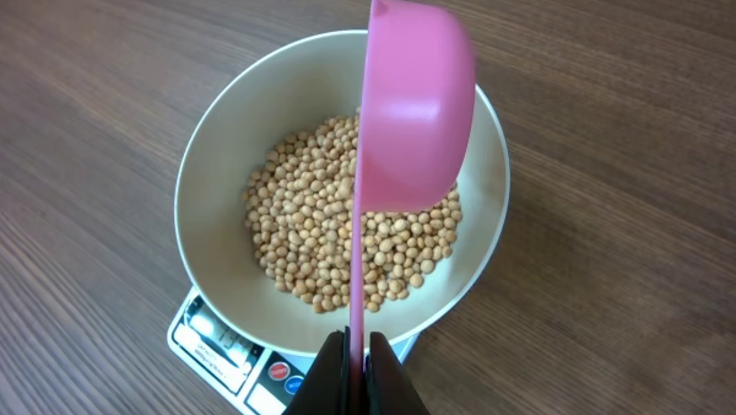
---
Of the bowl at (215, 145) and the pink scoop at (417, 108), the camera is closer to the pink scoop.
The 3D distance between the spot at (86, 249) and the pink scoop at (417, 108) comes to 0.347 m.
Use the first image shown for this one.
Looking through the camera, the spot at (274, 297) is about 0.226 m away.
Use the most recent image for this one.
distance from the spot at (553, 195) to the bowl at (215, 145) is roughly 0.218 m
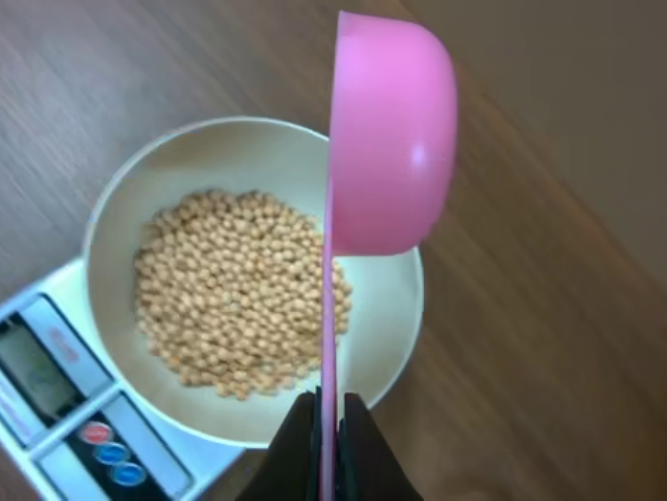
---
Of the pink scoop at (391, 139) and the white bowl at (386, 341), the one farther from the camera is the white bowl.
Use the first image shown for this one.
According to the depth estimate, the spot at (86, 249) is 0.334 m from the camera.
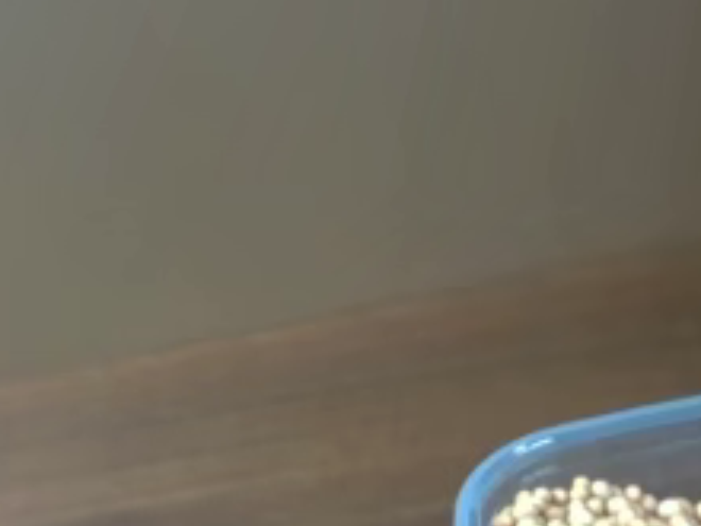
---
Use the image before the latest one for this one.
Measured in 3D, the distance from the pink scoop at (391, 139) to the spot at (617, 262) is 0.431 m.
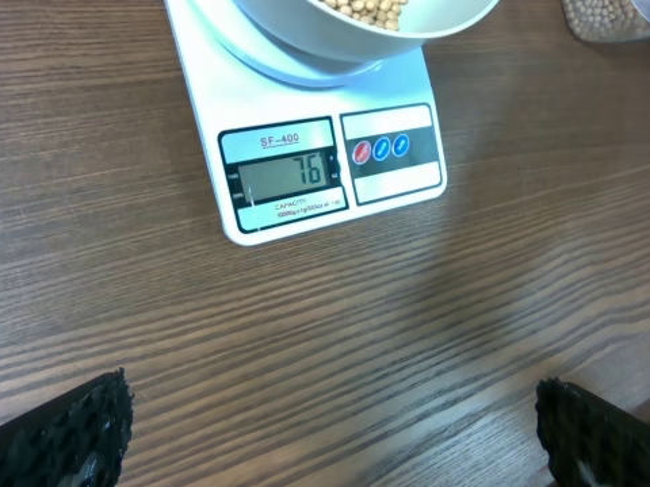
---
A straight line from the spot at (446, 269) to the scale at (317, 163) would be 0.121 m long.
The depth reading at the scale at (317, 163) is 0.253 m.
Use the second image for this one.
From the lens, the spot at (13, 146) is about 0.298 m away.
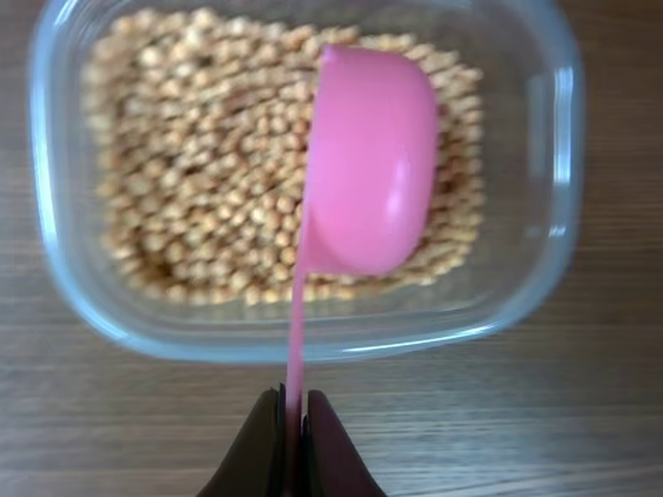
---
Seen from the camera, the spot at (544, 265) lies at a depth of 0.151 m.
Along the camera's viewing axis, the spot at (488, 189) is 0.176 m out.
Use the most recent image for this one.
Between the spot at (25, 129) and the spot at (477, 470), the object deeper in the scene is the spot at (477, 470).
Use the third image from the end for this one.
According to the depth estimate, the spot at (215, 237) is 0.619 m from the camera.
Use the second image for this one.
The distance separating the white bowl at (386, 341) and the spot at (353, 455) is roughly 0.185 m.
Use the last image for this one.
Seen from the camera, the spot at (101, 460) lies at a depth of 0.188 m.
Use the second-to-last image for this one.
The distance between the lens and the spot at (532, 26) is 0.356 m.
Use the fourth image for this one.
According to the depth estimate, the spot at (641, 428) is 0.068 m from the camera.
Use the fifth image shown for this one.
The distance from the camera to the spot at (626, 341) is 0.255 m.
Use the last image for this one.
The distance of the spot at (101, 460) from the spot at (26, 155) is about 0.135 m.
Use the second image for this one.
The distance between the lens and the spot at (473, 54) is 0.451 m.
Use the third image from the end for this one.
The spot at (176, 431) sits 0.544 m from the camera.
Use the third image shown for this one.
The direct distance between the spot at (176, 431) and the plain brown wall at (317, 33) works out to 0.228 m.
